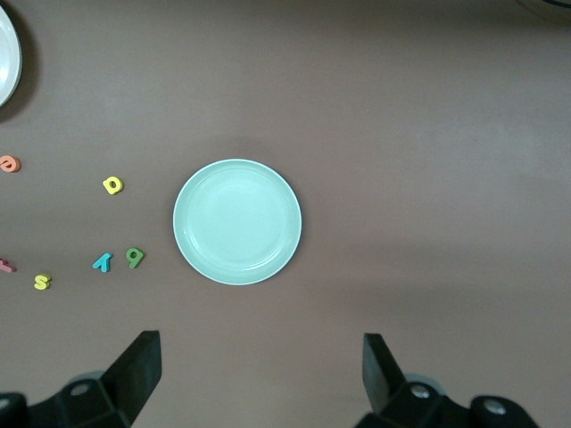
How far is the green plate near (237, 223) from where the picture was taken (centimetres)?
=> ~55.7 cm
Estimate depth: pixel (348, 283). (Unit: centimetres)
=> ~57.9 cm
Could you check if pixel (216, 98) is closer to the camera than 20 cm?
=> nope
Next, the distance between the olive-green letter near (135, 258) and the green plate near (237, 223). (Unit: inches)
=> ~7.1 in
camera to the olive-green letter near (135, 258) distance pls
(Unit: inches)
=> ~22.2 in
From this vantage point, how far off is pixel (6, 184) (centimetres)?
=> ~54.6 cm
